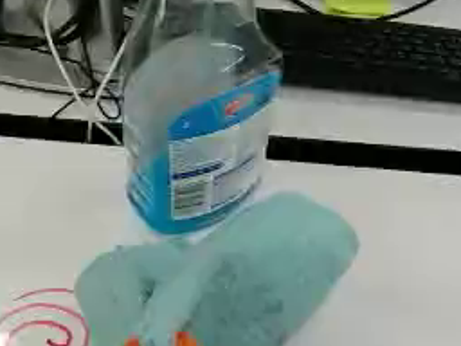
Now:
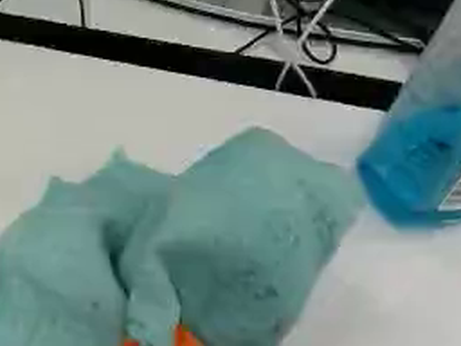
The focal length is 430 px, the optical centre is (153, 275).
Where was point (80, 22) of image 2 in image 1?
out of view
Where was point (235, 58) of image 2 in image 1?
[51, 121]
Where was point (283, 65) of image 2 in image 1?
[87, 123]
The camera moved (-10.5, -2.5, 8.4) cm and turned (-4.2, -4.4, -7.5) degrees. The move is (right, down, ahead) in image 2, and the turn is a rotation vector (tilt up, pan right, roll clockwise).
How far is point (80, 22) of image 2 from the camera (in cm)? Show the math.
In image 1: out of view, so can't triangulate
Estimated depth ≈ 33.8 cm
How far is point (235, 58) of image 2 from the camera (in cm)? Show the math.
In image 1: (51, 121)
Lens distortion: small
Without the rotation = (51, 121) rotated by (4.2, 4.4, 7.5) degrees = (106, 77)
Shift in x = 106 − 235 = -129 px
Pixels from centre = 106 − 153 = -47 px
Depth = (focal length × move right − pixels from centre × move ahead) / shift = (430 × (-10.5) − (-47) × 8.4) / (-129) = (-4515 − (-394.8)) / (-129) = -4120.2 / (-129) = 31.9 cm
